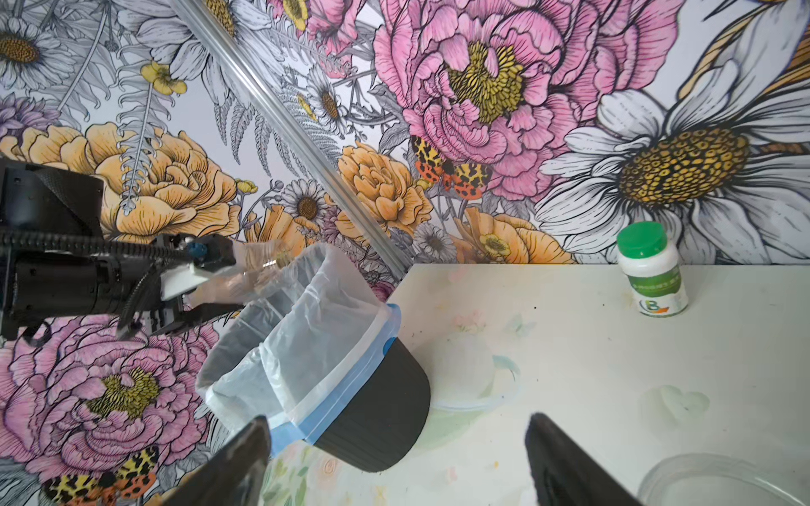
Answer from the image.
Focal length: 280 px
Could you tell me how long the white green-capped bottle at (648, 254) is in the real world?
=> Approximately 10.8cm.
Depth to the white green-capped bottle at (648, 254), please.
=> The white green-capped bottle at (648, 254) sits about 28.9cm away.
